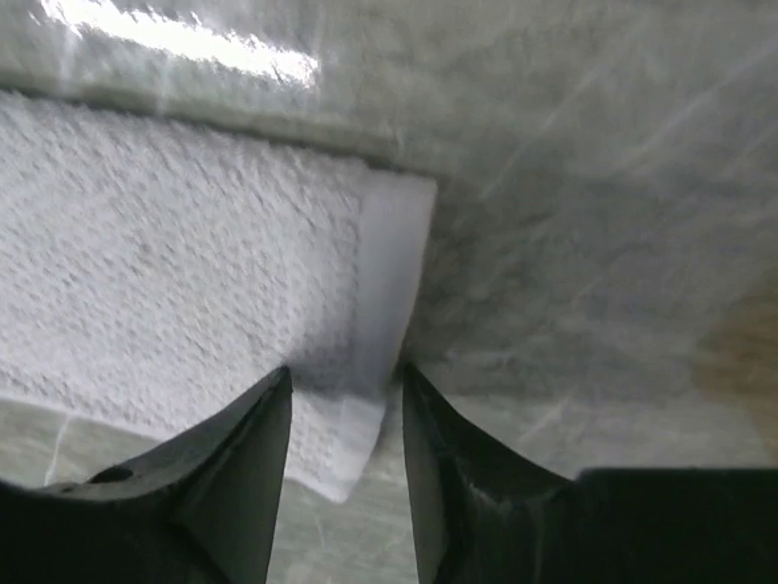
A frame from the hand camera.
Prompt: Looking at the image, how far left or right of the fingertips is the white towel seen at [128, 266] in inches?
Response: 2 left

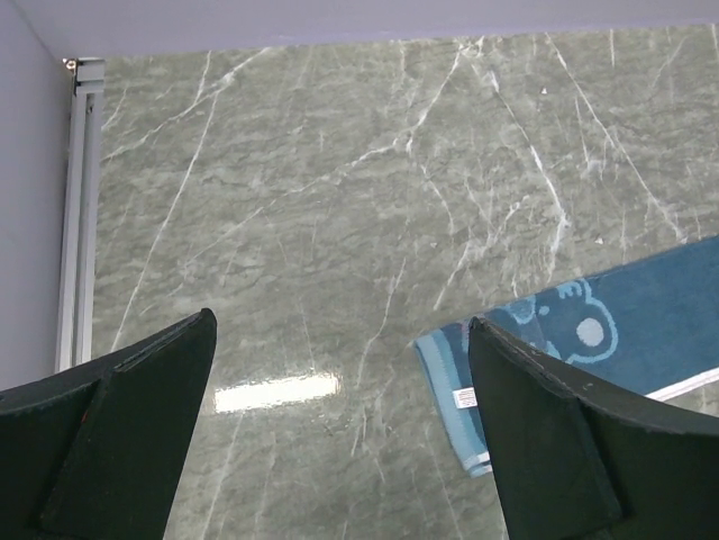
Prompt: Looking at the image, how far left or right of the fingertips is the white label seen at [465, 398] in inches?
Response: 4 right

